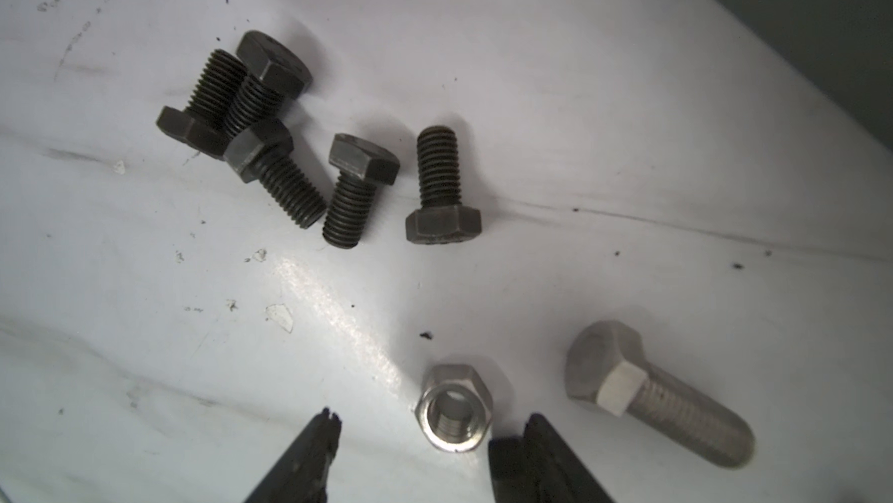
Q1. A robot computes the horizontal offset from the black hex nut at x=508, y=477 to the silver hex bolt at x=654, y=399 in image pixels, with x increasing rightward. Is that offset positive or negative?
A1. Positive

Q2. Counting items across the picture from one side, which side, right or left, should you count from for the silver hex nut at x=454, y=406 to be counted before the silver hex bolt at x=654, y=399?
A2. Left

